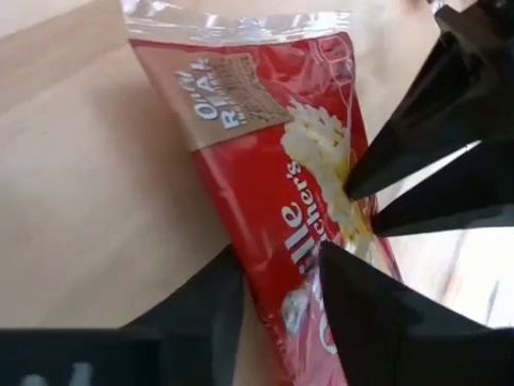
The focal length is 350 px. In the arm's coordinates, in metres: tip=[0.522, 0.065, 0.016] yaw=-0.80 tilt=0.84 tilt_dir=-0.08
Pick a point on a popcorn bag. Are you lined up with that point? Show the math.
Popcorn bag: at (251, 76)
Going straight down, the gripper lands at: (286, 253)
Error right in the picture ≈ -0.014 m
Error up in the picture ≈ 0.055 m
Picture right, in the arm's axes = (cos(yaw), sin(yaw)) = (cos(-0.80), sin(-0.80)) = (0.697, -0.717)
Picture up, in the arm's axes = (-sin(yaw), cos(yaw)) = (0.717, 0.697)
Move = error right × picture right + error up × picture up = -0.014 × (0.697, -0.717) + 0.055 × (0.717, 0.697) = (0.030, 0.048) m
New position = tip + move = (0.522, 0.065) + (0.030, 0.048) = (0.552, 0.113) m
Distance to move = √(0.030² + 0.048²) = 0.057 m
Lined up (within 0.02 m)? 0.057 ≥ 0.02, so no
